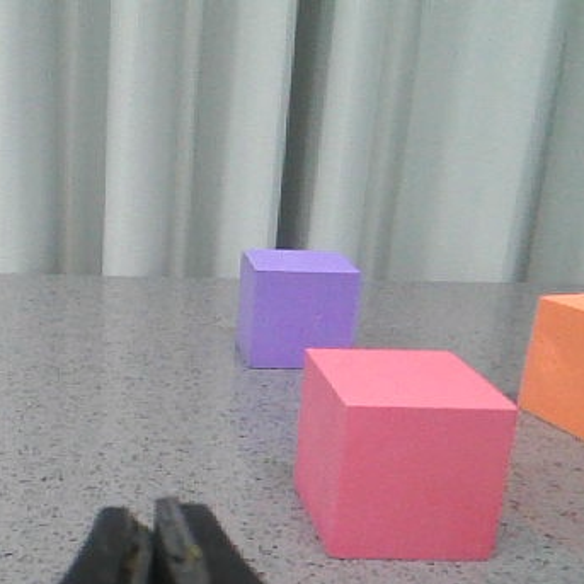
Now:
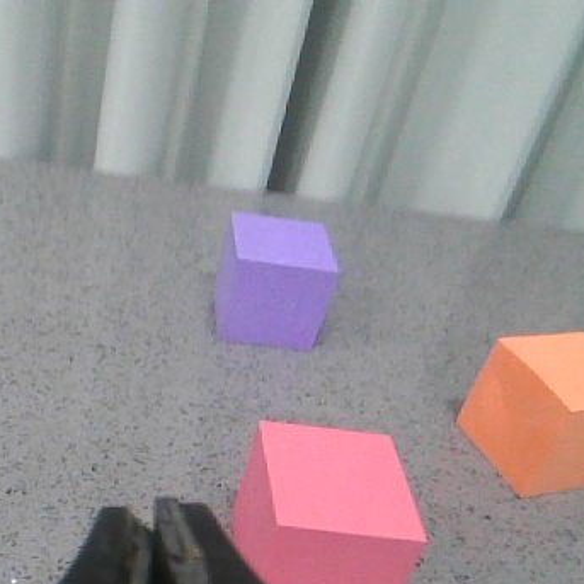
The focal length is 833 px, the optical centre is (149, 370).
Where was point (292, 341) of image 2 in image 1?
hidden
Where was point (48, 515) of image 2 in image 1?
[90, 492]
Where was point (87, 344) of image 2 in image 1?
[114, 377]
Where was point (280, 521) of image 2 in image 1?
[348, 403]
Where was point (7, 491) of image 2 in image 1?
[42, 478]
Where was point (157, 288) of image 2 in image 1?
[179, 339]
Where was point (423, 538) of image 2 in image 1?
[513, 408]
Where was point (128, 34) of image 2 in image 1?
[122, 142]
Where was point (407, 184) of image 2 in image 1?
[410, 264]
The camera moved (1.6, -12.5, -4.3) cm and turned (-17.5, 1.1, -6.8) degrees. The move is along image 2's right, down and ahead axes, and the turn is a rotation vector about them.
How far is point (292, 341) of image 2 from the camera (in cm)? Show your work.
Match in image 1: hidden, so can't triangulate
Estimated depth ≈ 51.8 cm
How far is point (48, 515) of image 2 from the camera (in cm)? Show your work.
Match in image 1: (90, 492)
Lens distortion: small
Corrected for the turn = (90, 492) rotated by (17.5, -1.1, 6.8) degrees = (75, 227)
Shift in y = 227 − 515 = -288 px
Pixels from centre = 227 − 370 = -143 px
Depth = (focal length × move down − pixels from centre × move ahead) / shift = (833 × (-12.5) − (-143) × (-4.3)) / (-288) = (-10412.5 − 614.9) / (-288) = -11027.4 / (-288) = 38.3 cm
